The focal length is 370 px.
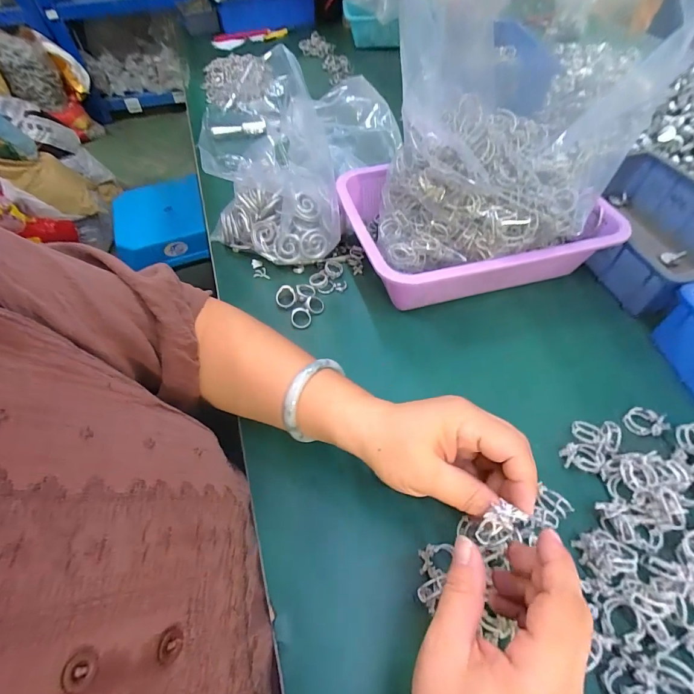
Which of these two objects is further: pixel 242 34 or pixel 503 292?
pixel 242 34

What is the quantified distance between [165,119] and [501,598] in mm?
2757

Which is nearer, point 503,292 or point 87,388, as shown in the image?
point 87,388

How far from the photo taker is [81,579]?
154 millimetres

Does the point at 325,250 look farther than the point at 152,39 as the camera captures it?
No

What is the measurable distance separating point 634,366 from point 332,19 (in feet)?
3.70

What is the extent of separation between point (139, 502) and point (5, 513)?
51mm

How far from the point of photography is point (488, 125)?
314 millimetres

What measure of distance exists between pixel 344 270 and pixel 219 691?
0.41m

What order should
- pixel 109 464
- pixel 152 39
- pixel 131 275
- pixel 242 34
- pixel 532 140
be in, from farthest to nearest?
pixel 152 39 → pixel 242 34 → pixel 532 140 → pixel 131 275 → pixel 109 464

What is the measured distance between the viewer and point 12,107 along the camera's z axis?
1.29 metres

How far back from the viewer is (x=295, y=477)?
0.34m

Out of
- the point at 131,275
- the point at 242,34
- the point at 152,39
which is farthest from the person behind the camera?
the point at 152,39

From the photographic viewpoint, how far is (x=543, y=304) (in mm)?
458

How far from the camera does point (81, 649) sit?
146mm

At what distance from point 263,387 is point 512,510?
0.19 m

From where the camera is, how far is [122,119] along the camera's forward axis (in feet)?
7.28

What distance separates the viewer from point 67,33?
192.4cm

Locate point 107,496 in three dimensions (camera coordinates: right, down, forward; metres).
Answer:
(-0.112, 0.070, 0.173)

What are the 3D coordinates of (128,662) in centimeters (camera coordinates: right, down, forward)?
(-9.2, 13.3, 15.6)

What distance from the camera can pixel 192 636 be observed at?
0.587 feet

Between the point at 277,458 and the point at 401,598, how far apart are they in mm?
149

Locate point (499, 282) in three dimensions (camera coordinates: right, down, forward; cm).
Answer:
(18.3, -7.8, 44.3)
